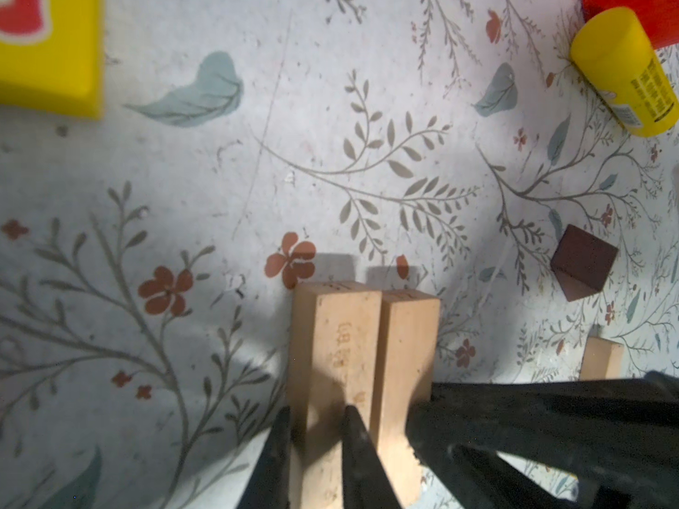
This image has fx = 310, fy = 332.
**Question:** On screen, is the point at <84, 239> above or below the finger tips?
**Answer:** above

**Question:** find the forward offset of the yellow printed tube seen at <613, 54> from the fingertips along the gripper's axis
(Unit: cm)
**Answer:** 11.3 cm

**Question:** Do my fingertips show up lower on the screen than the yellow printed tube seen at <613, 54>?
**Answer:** yes

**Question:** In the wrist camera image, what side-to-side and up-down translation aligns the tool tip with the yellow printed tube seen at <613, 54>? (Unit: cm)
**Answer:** 14.7 cm right; 9.9 cm up

